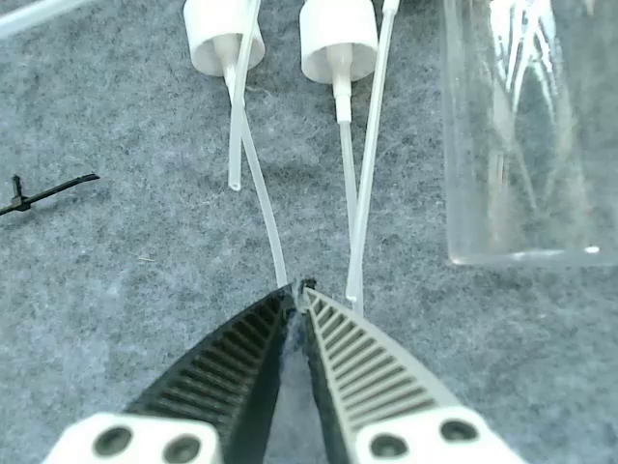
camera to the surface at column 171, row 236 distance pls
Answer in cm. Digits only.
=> 15.0
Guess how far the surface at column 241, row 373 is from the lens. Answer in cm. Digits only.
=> 9.0
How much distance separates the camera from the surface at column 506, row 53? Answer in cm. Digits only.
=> 12.6
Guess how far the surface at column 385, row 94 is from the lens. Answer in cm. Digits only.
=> 13.3
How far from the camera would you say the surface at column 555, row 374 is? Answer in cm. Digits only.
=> 11.9
